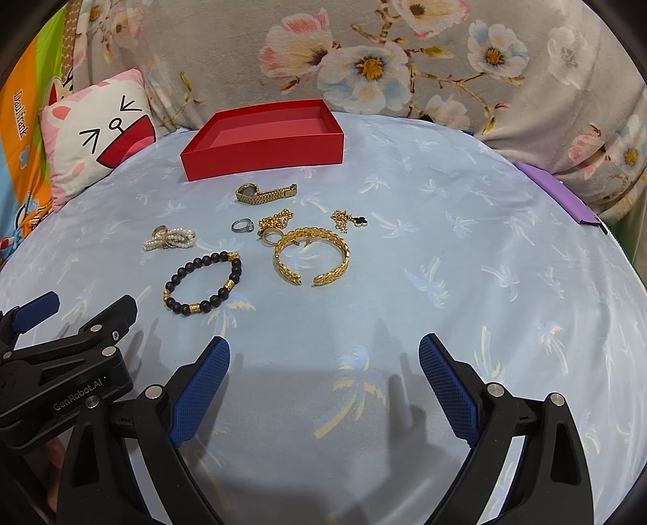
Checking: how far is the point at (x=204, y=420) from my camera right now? 110 millimetres or so.
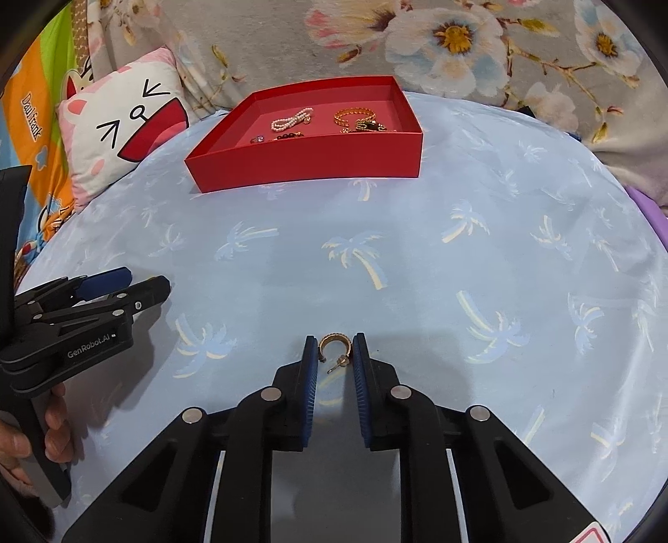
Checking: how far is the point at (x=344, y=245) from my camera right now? 177 millimetres or so.
